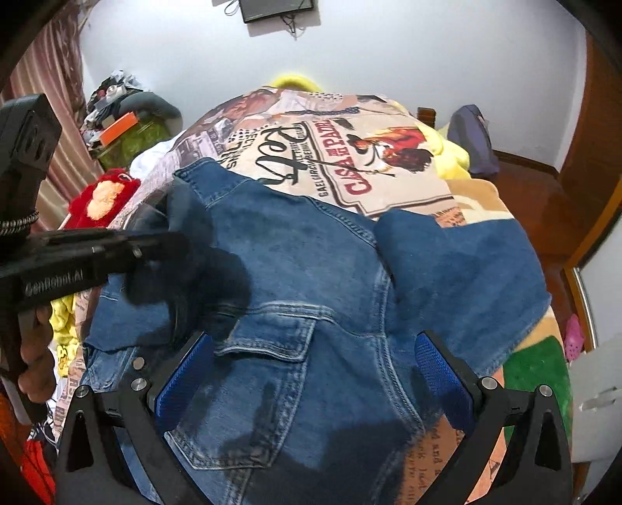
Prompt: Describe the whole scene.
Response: A black gripper with two open fingers is held over a blue denim garment spread on a patterned, printed cloth. Behind it are a pale wall, a pile of clothes beside a curtain on the left, and a grey-blue bag near a doorway on the right. A hand is partly visible at the left edge.

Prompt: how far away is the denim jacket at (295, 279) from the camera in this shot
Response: The denim jacket at (295, 279) sits about 234 mm away.

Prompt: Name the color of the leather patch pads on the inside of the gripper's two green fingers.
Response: The fingers are black, with blue pads.

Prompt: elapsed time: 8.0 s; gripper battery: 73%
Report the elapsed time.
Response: 8.0 s

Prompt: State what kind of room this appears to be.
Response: A bedroom.

